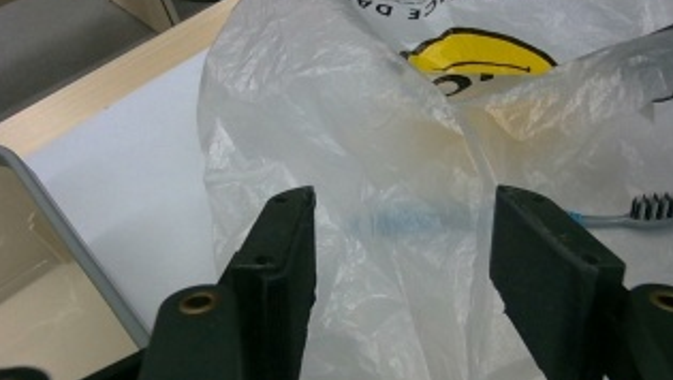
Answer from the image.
(1) I need to know which is nearer the camera, the spot at (154, 50) or the spot at (603, 278).
Solution: the spot at (603, 278)
(2) Assess if the spot at (565, 302) is at a larger distance from the camera than the spot at (471, 244).
Solution: no
(3) Verify: the spot at (599, 178) has smaller depth from the camera than the spot at (558, 272).
Solution: no
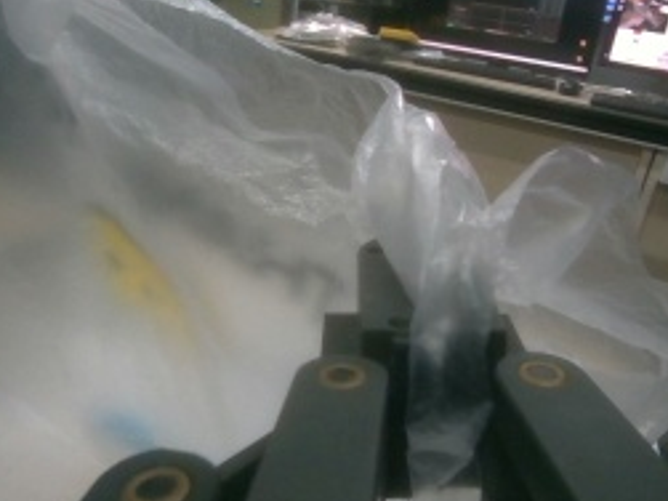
(4) I need to know which is nearer the camera, the spot at (608, 67) or the spot at (355, 427).
Solution: the spot at (355, 427)
(5) Assess if the spot at (9, 475) is at a larger distance from the camera than the spot at (448, 361).
Solution: yes
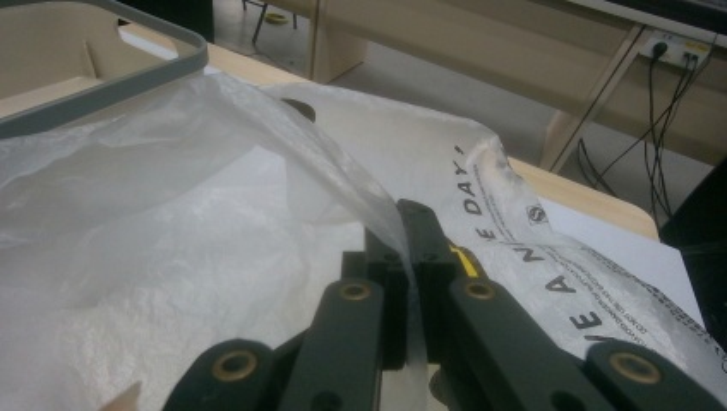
(6) I need to know which is nearer the camera, the spot at (468, 98) or the spot at (594, 177).
Solution: the spot at (594, 177)
(7) Assess if the spot at (360, 76) is at a larger distance from the camera than the spot at (715, 211).
Solution: yes
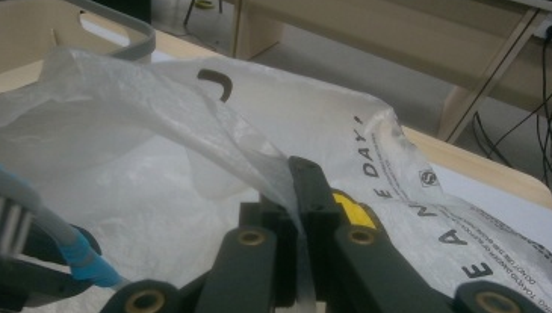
(8) I need to know which is nearer the camera, the spot at (301, 67) or the spot at (241, 291).
Solution: the spot at (241, 291)
(9) Assess if the spot at (34, 285) is at a larger distance from the camera than the spot at (546, 103).
Solution: no
